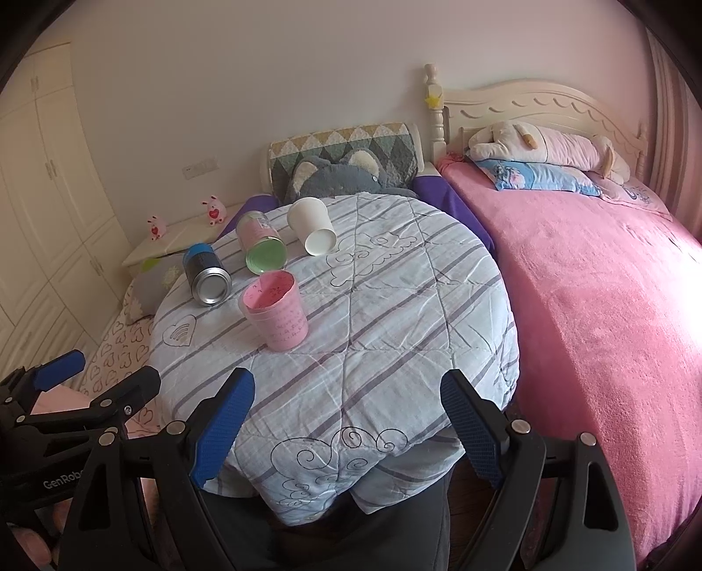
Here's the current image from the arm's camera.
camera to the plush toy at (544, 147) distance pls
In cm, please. ~82 cm
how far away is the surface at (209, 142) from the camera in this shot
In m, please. ~1.16 m
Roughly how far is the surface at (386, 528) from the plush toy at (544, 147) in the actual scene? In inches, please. ~56 in
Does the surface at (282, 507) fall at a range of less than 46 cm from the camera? yes
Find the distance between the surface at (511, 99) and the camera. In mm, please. ~861 mm
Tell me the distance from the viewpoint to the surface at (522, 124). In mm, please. ~834 mm
